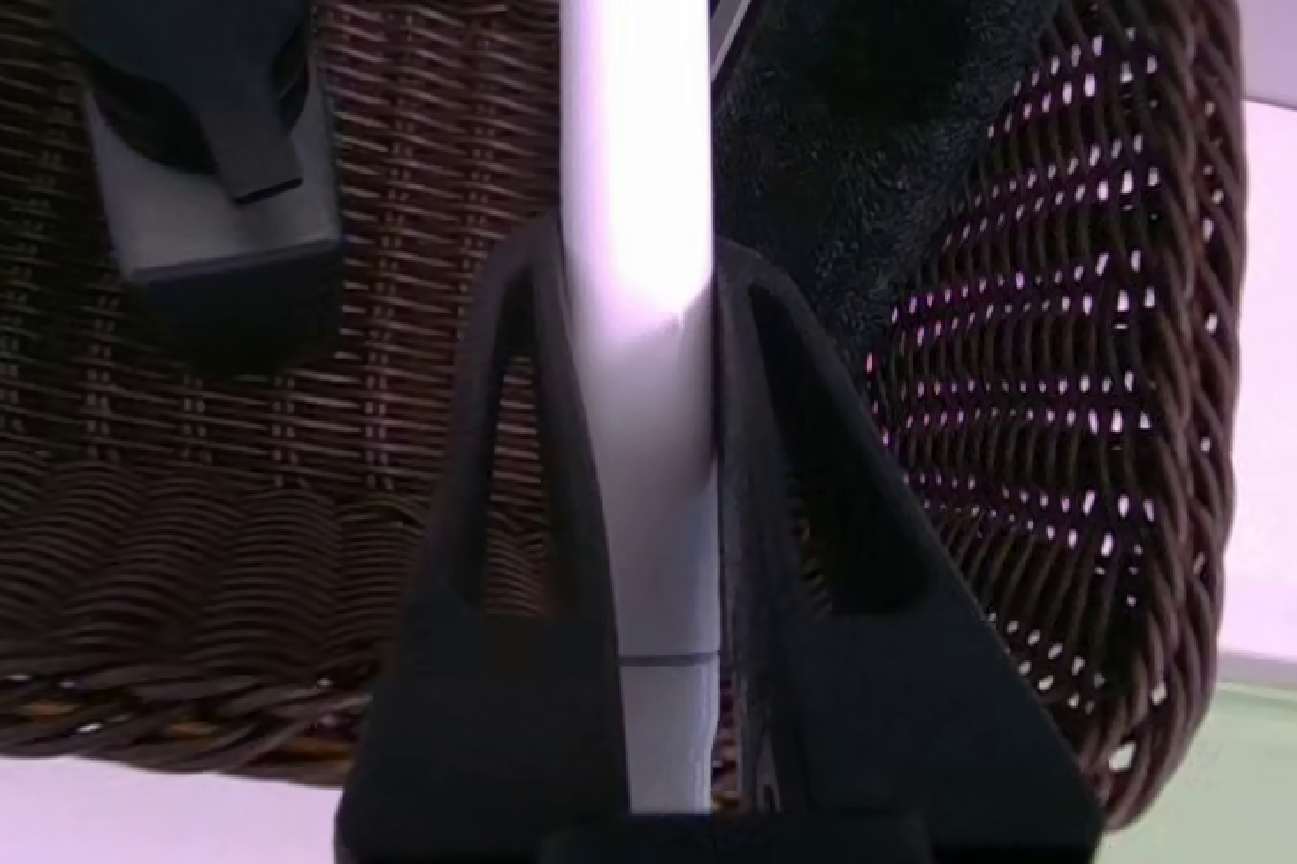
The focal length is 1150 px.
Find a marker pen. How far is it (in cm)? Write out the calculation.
Location: (637, 103)
Edges: (563, 237), (711, 233)
Size in the image = √((711 − 563)² + (237 − 233)²) = 148 px
Real size ≈ 2.0 cm
Depth = focal length × real size ÷ size in the image = 1150 × 2.0 ÷ 148 = 15.5 cm
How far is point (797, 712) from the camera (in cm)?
9.7
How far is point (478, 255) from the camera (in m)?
0.288
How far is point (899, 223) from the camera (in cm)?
23.6
